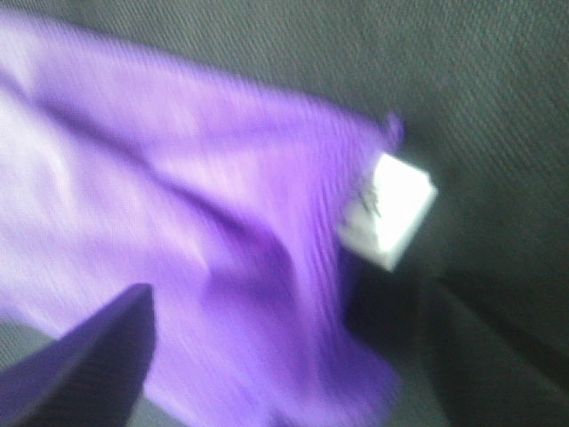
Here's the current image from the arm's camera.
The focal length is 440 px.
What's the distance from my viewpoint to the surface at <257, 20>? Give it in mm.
150
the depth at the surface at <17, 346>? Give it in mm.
203
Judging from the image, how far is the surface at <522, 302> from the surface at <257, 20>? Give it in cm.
12.0
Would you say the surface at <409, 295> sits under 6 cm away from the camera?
no
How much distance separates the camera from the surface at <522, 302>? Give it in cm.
12.8
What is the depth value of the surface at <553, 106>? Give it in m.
0.124
